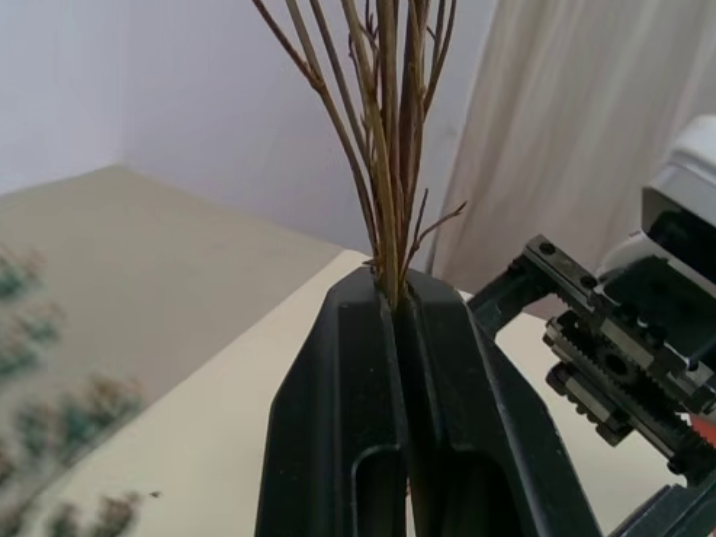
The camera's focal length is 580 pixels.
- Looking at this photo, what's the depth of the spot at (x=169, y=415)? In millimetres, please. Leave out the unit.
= 404
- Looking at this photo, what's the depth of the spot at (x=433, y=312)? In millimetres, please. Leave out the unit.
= 78
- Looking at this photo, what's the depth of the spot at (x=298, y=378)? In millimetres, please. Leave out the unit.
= 71
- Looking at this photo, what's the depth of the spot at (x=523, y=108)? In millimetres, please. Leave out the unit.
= 1221
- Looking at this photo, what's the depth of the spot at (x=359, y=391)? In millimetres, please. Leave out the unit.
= 67
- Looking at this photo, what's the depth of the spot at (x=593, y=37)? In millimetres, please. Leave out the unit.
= 1117
